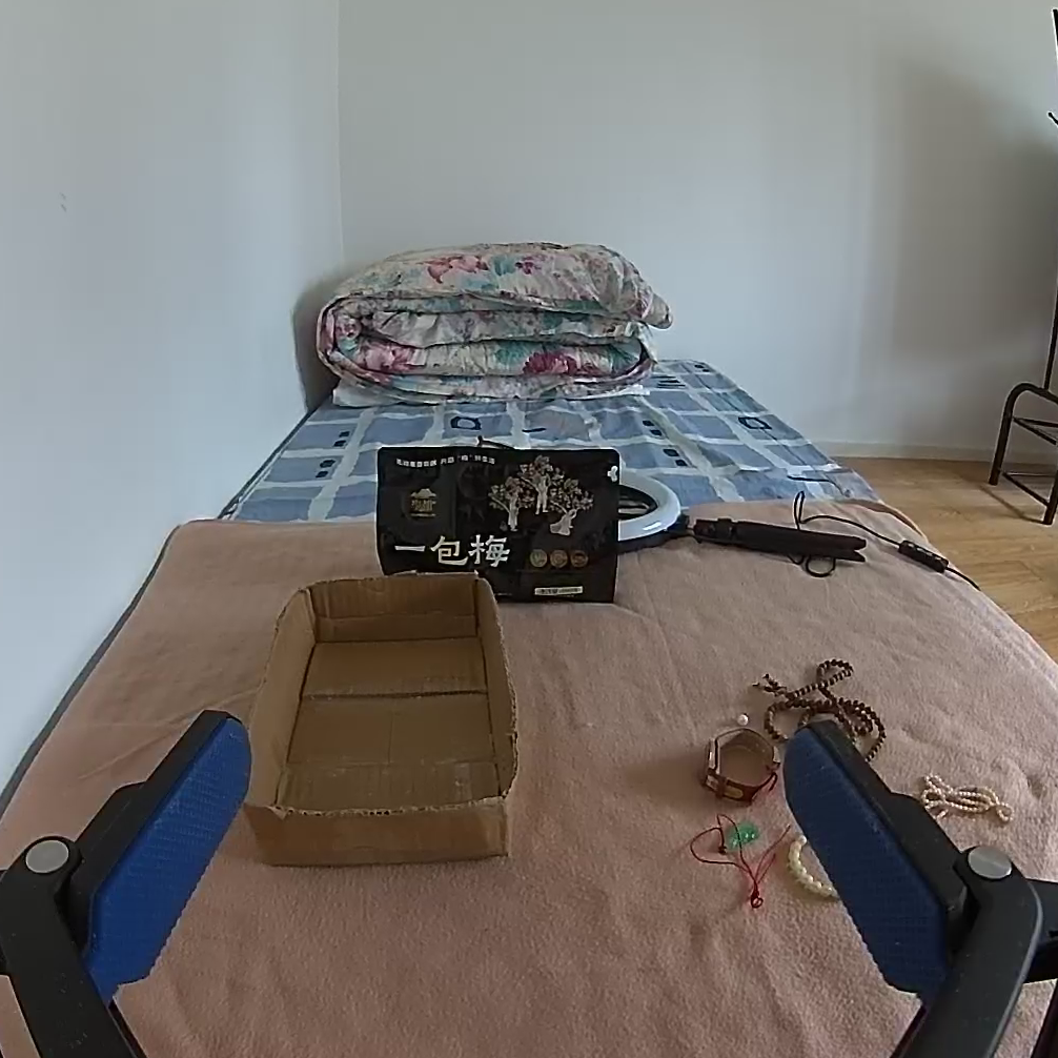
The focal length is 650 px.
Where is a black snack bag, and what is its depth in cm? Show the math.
Pixel: (534, 521)
Opposite edges: (377, 520), (617, 526)
Size in the image = sqrt((617 - 377)^2 + (526 - 520)^2) = 240 px
Physical size: about 23.3 cm
Distance from the camera = focal length * physical size / size in the image = 650 * 23.3 / 240 = 63.1 cm
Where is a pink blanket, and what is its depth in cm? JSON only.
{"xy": [592, 995], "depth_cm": 28.4}
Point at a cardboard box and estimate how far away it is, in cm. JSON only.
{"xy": [382, 719], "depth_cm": 48.3}
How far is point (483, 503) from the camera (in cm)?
62.5
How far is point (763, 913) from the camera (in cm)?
32.0
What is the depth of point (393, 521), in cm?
62.8
